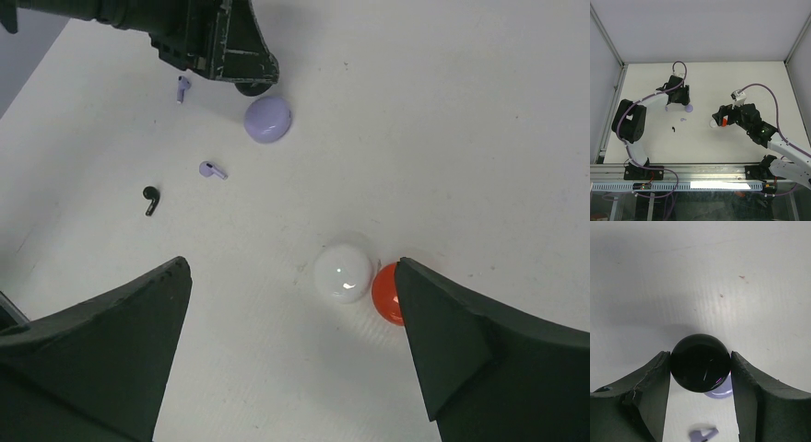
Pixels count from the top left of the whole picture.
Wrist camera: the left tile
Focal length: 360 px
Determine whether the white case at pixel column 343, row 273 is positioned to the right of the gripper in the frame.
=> yes
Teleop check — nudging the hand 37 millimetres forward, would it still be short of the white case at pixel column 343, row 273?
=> yes
